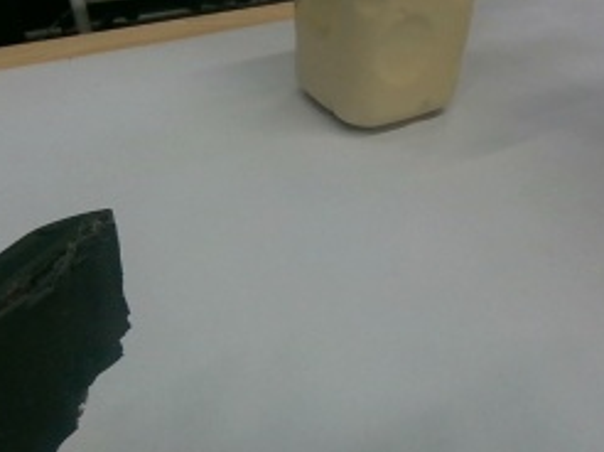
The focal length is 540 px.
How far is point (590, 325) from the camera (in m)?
0.207
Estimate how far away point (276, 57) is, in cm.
39.4
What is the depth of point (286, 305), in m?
0.209
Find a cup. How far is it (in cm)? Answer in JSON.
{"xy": [384, 18], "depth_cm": 26.5}
